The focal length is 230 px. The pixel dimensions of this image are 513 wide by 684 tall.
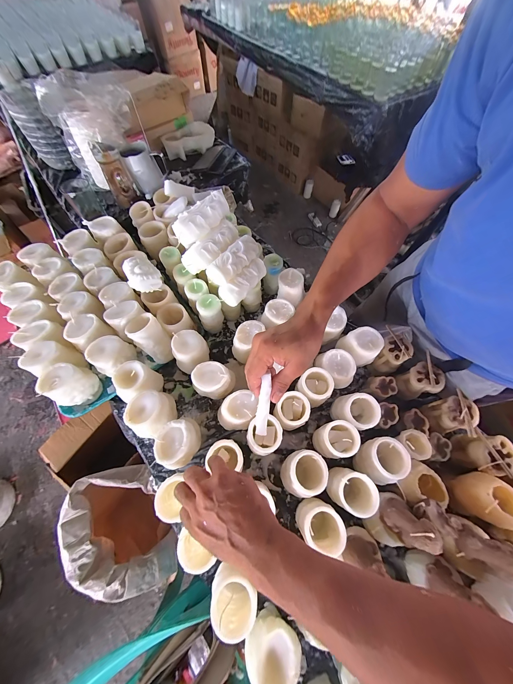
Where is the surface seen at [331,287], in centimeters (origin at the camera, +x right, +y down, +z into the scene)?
(10.9, -7.9, 33.4)

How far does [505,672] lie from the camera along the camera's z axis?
155 millimetres

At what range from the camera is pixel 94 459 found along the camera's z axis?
1.037 m

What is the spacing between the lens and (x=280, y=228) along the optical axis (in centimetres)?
167.7

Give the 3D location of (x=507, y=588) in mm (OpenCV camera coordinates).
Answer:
(330, 325, 302)

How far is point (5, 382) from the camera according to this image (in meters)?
1.188

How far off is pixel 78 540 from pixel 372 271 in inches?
33.40

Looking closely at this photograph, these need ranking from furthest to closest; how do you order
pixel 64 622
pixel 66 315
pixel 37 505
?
1. pixel 37 505
2. pixel 64 622
3. pixel 66 315

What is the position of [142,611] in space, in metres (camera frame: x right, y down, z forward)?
(-0.424, 0.999, 0.850)

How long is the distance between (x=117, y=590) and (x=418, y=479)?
0.697 m

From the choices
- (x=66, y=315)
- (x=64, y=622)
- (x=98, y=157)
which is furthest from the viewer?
(x=64, y=622)

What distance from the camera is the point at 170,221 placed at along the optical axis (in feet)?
2.066

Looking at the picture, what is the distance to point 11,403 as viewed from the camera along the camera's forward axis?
1.146m

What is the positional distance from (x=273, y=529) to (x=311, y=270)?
1512 mm

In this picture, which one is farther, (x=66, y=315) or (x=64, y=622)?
(x=64, y=622)

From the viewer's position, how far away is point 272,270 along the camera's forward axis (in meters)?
0.544

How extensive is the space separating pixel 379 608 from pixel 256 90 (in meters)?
2.470

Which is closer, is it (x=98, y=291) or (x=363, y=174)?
(x=98, y=291)

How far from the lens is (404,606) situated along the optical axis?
0.633 ft

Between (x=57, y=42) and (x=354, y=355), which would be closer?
(x=354, y=355)

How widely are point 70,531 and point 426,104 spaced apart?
2.267m

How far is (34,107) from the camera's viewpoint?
0.638 m

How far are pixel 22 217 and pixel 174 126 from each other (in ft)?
3.618
